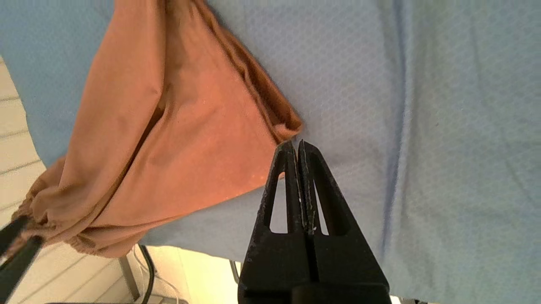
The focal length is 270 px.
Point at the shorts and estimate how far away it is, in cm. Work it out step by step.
Position in the image: (169, 139)
Opposite edges: (78, 113), (245, 192)
Apparent size = √((245 − 78)² + (192 − 113)²) = 185 px
Physical size ≈ 22.3 cm
Distance from the camera = focal length × physical size ÷ apparent size = 270 × 22.3 ÷ 185 = 32.5 cm
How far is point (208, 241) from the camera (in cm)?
41.1
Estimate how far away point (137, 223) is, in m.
0.366
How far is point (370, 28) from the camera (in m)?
0.234
